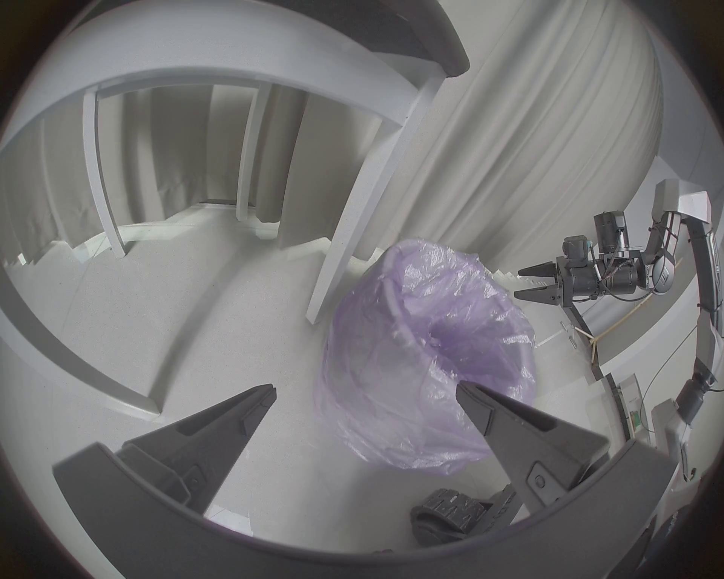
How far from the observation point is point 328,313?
43.0 centimetres

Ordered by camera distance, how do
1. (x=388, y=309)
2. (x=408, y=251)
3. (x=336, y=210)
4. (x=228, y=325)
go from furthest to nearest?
(x=336, y=210) > (x=228, y=325) > (x=408, y=251) > (x=388, y=309)

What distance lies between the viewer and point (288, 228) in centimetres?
41.6

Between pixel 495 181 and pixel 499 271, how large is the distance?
2.624ft

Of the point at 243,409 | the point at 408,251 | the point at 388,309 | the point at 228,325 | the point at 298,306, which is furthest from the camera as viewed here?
the point at 298,306

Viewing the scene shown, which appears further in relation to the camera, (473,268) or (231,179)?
(231,179)

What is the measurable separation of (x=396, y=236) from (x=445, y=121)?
33.9cm

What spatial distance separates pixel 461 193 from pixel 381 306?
44.3cm

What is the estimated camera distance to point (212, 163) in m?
0.371

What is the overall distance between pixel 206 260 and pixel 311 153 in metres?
0.325

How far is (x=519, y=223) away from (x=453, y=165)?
1.767 feet

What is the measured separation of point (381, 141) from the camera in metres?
0.160

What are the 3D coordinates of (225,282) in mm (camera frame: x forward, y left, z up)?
(362, 286, 18)

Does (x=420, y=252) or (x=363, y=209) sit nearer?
(x=363, y=209)

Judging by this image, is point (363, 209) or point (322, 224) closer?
point (363, 209)

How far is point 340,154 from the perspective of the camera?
13.88 inches

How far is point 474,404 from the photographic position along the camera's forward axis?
0.237 ft

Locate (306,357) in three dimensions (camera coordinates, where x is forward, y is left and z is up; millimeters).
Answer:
(342, 99, -122)

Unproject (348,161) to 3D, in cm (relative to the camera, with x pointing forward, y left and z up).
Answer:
(38.4, 2.6, 28.4)

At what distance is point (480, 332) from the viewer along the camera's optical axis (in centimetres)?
28.1

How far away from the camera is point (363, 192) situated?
19.8cm

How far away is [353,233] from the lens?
234 millimetres

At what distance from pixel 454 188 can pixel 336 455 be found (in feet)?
1.969
